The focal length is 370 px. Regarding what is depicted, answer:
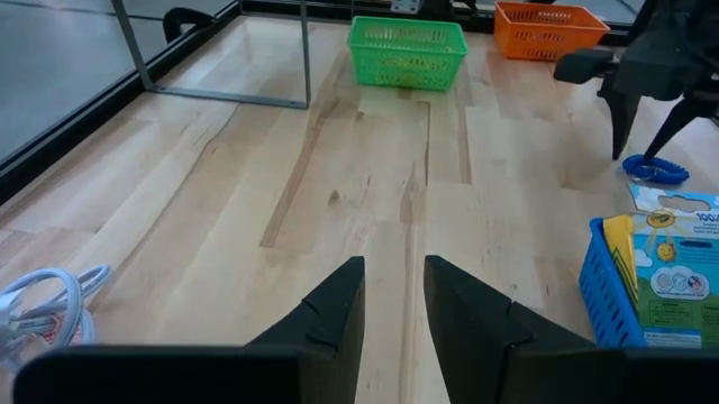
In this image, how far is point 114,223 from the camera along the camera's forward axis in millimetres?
297

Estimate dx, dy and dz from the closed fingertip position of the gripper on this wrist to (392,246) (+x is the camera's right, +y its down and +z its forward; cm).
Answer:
(1.3, 1.3, 18.0)

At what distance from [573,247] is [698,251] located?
0.091m

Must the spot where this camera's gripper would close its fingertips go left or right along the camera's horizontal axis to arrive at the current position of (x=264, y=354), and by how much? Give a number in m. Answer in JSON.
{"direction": "left", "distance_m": 0.020}

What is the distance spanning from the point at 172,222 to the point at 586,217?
1.172ft

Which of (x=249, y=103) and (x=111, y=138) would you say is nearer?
(x=111, y=138)

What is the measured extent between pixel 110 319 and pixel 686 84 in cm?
45.3

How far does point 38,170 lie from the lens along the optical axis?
335 millimetres

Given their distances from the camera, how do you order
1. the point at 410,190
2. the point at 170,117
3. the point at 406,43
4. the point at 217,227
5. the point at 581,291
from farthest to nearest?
the point at 406,43, the point at 170,117, the point at 410,190, the point at 217,227, the point at 581,291

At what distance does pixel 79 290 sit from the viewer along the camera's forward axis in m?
0.173

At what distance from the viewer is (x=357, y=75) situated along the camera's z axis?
0.476 m

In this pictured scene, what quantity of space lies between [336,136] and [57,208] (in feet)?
0.855

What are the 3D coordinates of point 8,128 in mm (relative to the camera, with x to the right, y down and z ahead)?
(-1723, -376, 1752)

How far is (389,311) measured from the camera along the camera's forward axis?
0.816 feet

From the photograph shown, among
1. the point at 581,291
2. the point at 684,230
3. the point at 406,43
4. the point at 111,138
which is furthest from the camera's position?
the point at 406,43

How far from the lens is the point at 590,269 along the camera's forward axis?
24.7 centimetres

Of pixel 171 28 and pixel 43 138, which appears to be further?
pixel 171 28

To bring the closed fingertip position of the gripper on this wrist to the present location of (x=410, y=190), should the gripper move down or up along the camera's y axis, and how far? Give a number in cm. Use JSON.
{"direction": "up", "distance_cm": 3.4}

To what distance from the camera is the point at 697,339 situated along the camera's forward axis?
19.8 centimetres

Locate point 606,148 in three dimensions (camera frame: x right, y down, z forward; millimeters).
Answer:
(271, -64, 401)

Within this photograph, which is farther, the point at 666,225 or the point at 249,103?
the point at 249,103

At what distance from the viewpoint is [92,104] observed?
1.294 ft

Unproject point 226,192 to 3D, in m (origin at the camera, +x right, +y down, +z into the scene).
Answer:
(-0.123, -0.012, 0.328)

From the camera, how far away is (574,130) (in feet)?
1.397

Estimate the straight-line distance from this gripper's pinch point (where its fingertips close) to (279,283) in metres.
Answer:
0.171

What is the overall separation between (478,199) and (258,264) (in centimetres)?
19.9

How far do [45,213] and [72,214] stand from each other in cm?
2.3
